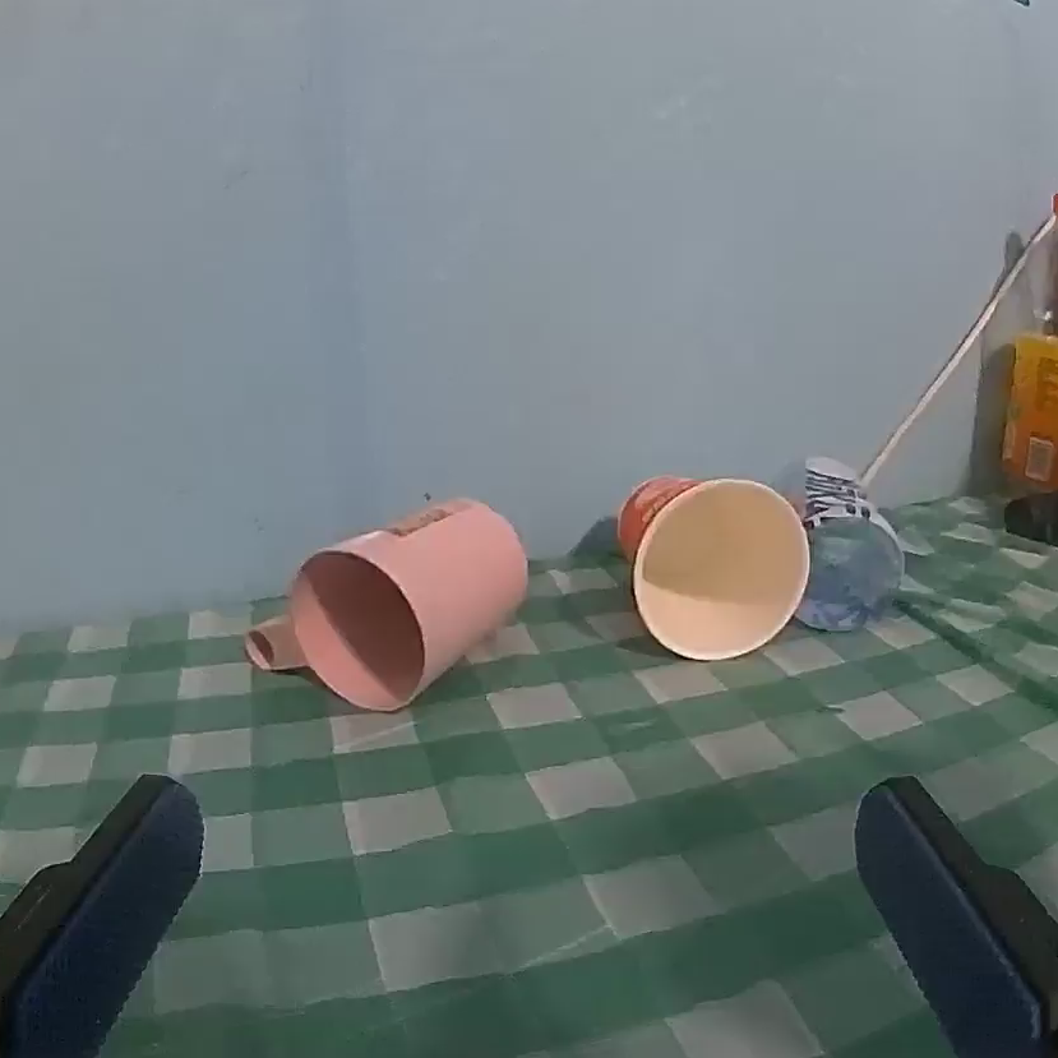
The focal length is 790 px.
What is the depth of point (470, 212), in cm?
40.4
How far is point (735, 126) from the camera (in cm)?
43.4
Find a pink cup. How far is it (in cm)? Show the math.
Location: (370, 632)
Endpoints: (311, 670), (497, 514)
Size in the image = √((497 − 311)² + (670 − 514)²) = 243 px
Real size ≈ 11.2 cm
Depth = focal length × real size ÷ size in the image = 790 × 11.2 ÷ 243 = 36.4 cm
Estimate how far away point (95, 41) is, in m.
0.30
